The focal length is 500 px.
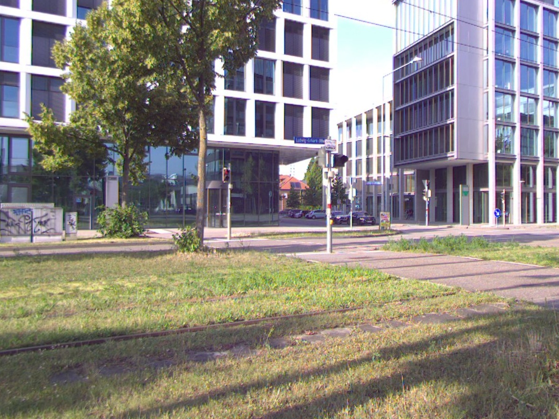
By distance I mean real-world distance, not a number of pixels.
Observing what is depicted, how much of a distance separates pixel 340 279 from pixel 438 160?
55.2 meters

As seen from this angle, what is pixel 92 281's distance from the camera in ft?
29.1

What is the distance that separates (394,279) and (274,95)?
1343 inches

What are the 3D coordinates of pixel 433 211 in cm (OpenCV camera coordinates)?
(2158, 31, 6987)

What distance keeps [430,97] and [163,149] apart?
134ft

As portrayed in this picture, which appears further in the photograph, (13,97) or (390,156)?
(390,156)

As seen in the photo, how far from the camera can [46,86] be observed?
3370 centimetres

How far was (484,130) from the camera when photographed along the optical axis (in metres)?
54.1

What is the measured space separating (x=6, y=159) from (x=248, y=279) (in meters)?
31.7

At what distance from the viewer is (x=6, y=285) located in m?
8.42

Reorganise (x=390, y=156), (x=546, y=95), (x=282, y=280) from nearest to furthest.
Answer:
(x=282, y=280) → (x=546, y=95) → (x=390, y=156)

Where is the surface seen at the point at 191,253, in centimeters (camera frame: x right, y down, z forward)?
(-225, 110, 1307)

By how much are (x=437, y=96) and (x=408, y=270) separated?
169 ft

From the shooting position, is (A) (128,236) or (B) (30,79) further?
(B) (30,79)

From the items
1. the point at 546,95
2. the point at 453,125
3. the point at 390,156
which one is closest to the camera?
the point at 453,125

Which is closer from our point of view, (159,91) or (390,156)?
(159,91)

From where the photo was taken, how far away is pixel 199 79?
45.7 ft

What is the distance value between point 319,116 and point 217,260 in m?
33.0

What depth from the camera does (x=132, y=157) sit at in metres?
24.2

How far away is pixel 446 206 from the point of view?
200ft

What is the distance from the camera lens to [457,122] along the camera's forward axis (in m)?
52.3

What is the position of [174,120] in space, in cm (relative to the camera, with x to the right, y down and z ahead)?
(-510, -418, 2449)

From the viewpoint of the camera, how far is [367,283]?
27.3ft
